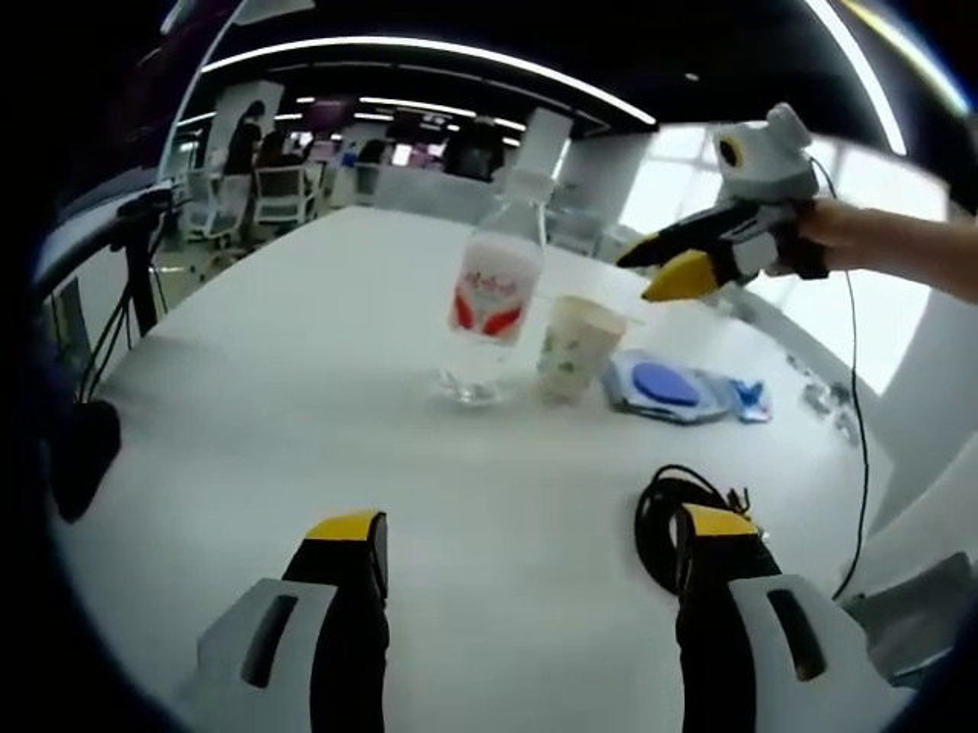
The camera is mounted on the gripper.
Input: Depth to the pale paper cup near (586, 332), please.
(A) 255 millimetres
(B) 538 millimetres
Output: (A)
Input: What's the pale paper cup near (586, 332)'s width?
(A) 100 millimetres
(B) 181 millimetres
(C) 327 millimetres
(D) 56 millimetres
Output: (D)
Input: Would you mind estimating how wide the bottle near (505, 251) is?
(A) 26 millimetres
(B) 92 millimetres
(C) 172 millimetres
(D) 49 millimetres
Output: (D)
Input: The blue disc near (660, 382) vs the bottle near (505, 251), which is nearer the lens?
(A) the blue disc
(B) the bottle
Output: (B)
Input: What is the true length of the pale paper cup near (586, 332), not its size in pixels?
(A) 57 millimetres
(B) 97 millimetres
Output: (B)
